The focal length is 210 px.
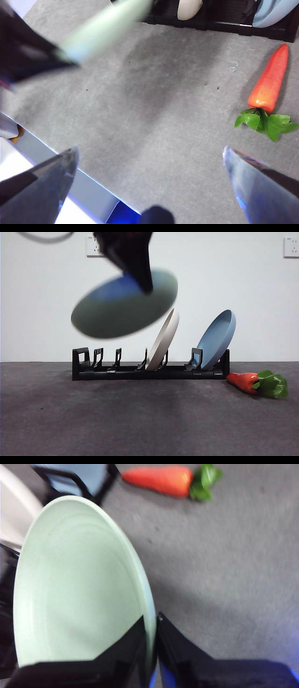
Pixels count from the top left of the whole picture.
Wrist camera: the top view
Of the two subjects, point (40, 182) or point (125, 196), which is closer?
point (40, 182)

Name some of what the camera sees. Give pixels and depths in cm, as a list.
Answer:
- carrot [269, 88]: 32.5 cm
- table [154, 121]: 40.8 cm

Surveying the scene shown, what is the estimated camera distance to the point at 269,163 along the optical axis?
0.312 meters

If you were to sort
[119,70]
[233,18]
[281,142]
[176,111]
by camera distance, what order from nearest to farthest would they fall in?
[281,142] < [176,111] < [233,18] < [119,70]

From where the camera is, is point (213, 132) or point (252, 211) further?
point (213, 132)

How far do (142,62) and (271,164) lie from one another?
32.4 cm

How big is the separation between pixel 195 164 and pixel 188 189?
41mm

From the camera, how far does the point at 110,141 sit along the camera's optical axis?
42.4 centimetres

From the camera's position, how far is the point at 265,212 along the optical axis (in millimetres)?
92

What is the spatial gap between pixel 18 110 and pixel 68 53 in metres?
0.425

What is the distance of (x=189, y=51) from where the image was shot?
1.476 ft

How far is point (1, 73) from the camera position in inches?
7.95

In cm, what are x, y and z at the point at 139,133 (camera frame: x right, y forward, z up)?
(-2.6, 40.9, -4.3)

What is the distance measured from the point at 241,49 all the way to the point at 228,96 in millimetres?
106

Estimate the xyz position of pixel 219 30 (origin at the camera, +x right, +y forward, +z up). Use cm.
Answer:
(13.9, 44.4, 16.9)

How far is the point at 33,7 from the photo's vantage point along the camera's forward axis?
0.791 meters

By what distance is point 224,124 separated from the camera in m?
0.359

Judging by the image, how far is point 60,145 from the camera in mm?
465
